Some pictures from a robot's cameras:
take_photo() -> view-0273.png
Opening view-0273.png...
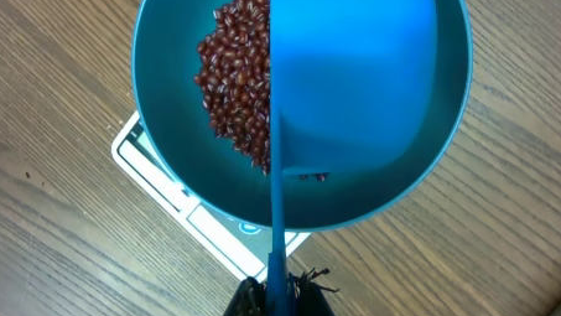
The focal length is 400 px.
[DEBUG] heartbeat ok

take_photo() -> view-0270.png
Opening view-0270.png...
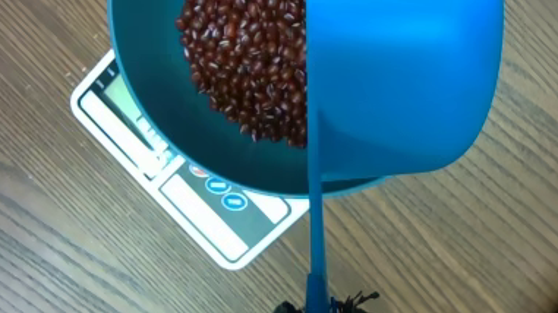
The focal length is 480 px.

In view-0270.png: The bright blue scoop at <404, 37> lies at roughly 99 mm from the camera.
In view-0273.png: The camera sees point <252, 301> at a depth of 81 mm.
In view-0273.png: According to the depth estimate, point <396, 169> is 209 mm from the camera.
